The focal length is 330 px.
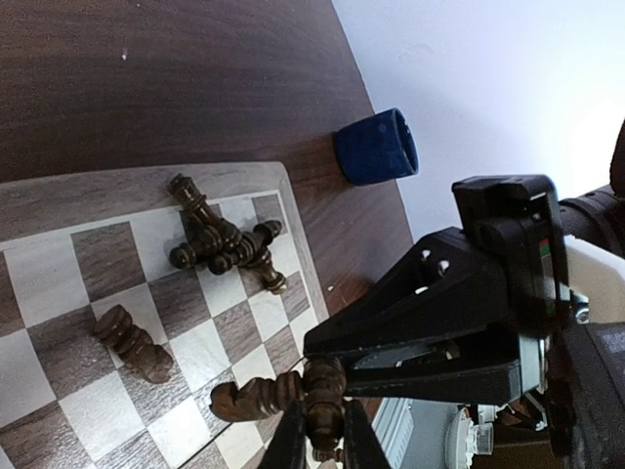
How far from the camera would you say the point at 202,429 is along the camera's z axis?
143 mm

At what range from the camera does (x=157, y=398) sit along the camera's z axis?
5.00 inches

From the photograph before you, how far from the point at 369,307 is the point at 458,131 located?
22.97 inches

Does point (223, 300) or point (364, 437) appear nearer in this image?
point (364, 437)

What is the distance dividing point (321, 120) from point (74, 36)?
30.1 cm

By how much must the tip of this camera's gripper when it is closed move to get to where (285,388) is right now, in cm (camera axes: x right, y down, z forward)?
(-1.4, -0.1, 1.7)

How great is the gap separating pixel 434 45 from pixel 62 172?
2.186 feet

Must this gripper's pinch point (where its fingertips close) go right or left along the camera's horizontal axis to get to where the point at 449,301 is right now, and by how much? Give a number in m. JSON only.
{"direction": "right", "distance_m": 0.040}

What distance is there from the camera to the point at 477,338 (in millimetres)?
123

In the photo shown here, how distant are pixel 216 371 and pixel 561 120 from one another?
0.70 meters

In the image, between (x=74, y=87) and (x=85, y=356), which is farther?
(x=74, y=87)

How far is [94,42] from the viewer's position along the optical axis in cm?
14.1

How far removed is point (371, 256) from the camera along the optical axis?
1.460ft

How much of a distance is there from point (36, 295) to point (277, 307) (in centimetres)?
14.9

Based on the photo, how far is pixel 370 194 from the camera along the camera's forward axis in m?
0.48

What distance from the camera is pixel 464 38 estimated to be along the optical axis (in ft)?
1.73

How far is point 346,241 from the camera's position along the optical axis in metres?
0.38

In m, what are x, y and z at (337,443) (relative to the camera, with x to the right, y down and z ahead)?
(0.004, 0.047, 0.068)

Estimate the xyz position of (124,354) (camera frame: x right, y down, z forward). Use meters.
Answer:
(-0.078, 0.043, 0.109)

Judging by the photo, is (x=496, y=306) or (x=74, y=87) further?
(x=74, y=87)

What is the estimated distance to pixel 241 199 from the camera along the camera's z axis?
205 mm

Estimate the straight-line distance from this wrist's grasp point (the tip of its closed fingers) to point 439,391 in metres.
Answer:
0.05

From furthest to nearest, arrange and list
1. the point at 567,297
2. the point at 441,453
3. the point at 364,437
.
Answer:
the point at 441,453
the point at 567,297
the point at 364,437

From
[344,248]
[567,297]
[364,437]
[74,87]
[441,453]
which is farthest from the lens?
[441,453]

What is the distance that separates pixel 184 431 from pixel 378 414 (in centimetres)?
30.7

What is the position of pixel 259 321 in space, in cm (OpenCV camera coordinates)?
(-3.8, 4.8, 19.8)

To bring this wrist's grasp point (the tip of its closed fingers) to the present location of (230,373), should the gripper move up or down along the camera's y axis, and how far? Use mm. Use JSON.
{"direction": "down", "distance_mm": 19}
